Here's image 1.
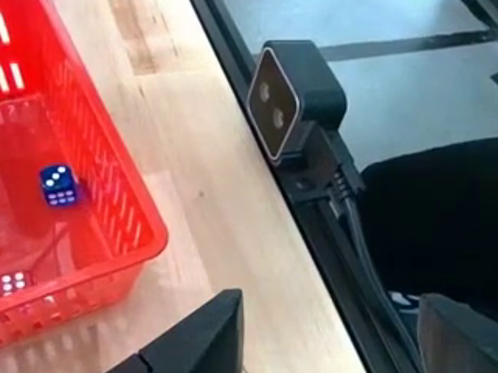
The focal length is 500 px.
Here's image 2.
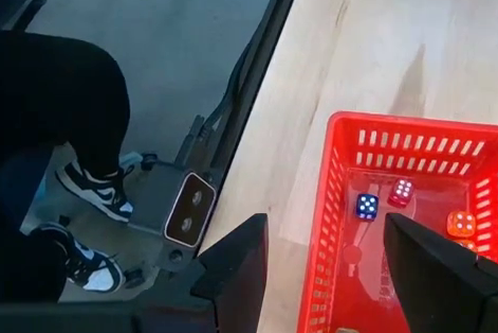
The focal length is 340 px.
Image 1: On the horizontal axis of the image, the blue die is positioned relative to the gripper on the left.
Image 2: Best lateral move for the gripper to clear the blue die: left.
